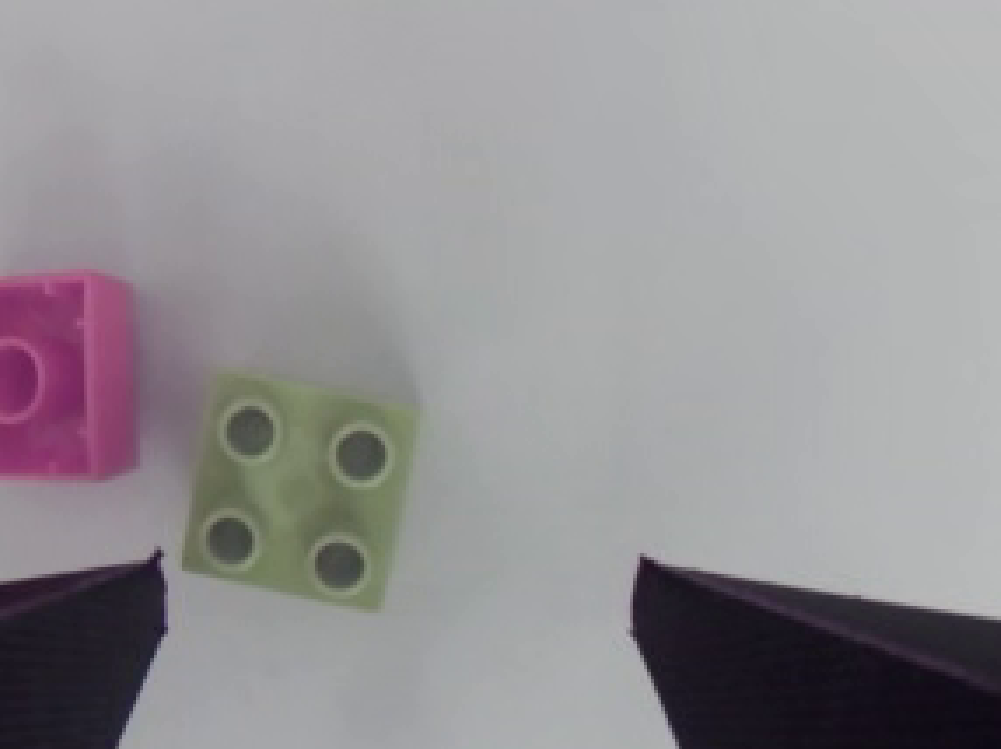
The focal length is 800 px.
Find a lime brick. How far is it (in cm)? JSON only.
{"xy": [306, 491], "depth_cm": 11.2}
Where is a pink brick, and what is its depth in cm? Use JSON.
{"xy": [29, 379], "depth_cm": 11.5}
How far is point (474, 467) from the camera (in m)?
0.132
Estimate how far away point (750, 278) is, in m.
0.132
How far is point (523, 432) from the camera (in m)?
0.132
